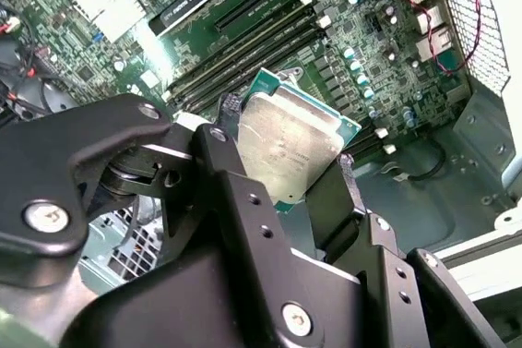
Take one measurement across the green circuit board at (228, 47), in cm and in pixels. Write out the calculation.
Physical size ≈ 34.7 cm
Edges: (35, 28), (437, 69)
Size in the image = √((437 - 35)² + (69 - 28)²) = 404 px
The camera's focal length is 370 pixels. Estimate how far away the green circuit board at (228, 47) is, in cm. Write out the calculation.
Depth = focal length × physical size / size in the image = 370 × 34.7 / 404 = 31.8 cm
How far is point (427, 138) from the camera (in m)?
0.349
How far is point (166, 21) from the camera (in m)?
0.237
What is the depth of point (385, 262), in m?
0.101
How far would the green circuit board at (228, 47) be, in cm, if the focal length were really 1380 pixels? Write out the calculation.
Depth = focal length × physical size / size in the image = 1380 × 34.7 / 404 = 118.5 cm
